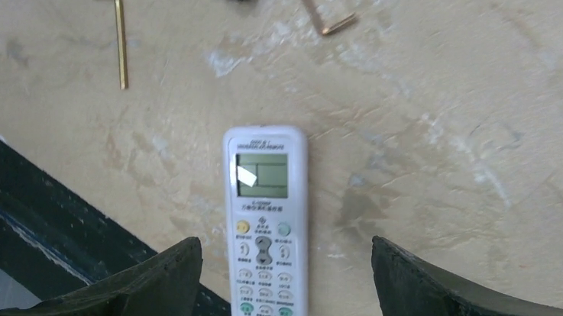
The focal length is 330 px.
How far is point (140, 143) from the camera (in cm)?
22.9
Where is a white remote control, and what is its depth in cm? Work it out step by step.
Pixel: (264, 149)
Endpoints: (227, 231), (307, 231)
Apparent span = 307 - 227 = 80 px
Actual span ≈ 4.9 cm
Distance from the camera = focal length · actual span / apparent span = 330 · 4.9 / 80 = 20.2 cm
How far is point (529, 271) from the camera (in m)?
0.18
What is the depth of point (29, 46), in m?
0.24
